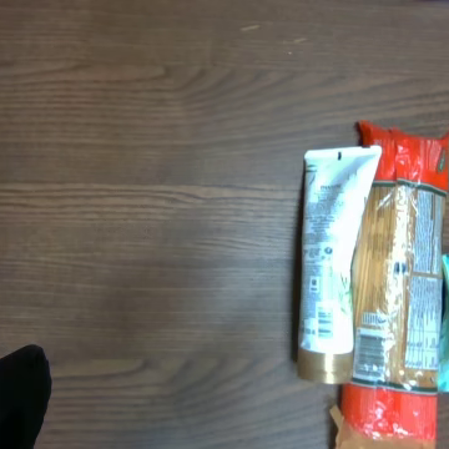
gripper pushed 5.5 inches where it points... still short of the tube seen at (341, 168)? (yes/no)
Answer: Yes.
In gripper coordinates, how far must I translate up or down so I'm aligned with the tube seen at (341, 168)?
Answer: Down: 1.8 inches.
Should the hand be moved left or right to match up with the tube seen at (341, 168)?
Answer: Right!
